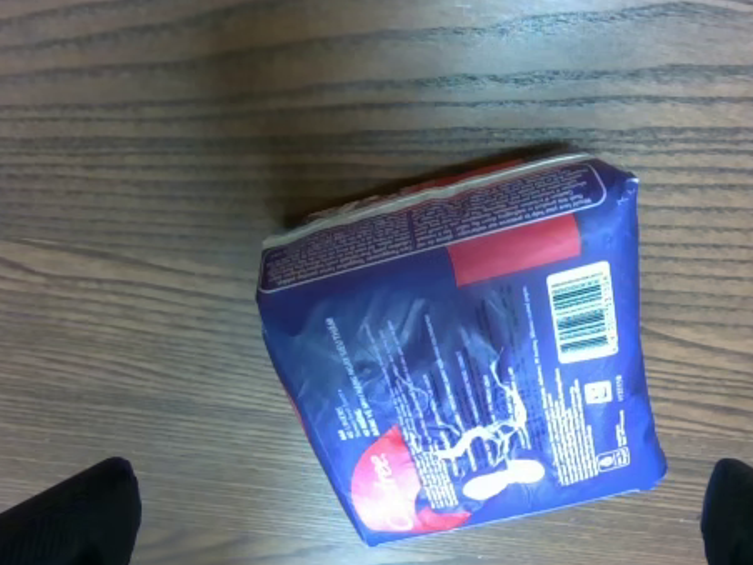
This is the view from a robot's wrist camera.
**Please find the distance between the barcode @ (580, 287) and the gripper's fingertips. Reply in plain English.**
Distance is 9.0 cm.

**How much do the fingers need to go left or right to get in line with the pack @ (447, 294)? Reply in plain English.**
For the pack @ (447, 294): 1.2 cm right.

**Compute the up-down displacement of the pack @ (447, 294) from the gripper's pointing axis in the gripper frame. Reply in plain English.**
0.3 cm up relative to the gripper axis.

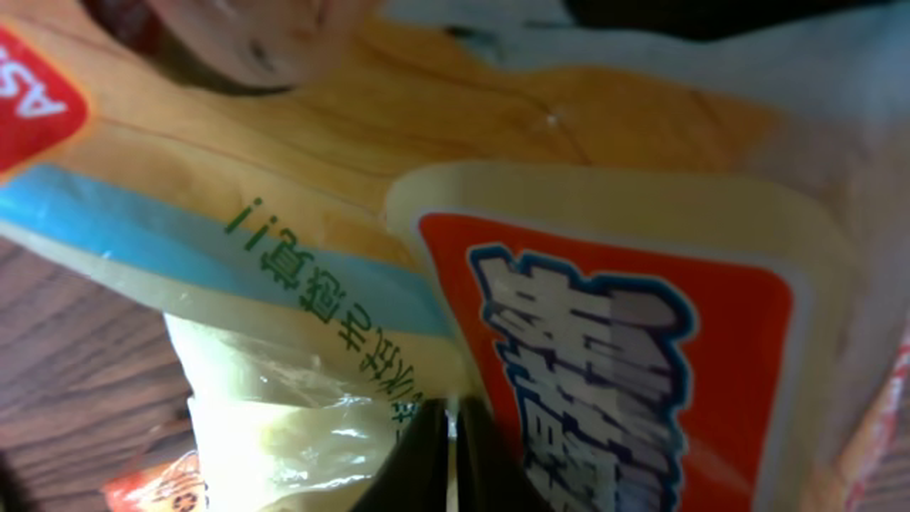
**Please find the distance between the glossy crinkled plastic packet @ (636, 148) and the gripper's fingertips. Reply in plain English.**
Distance is 6.7 cm.

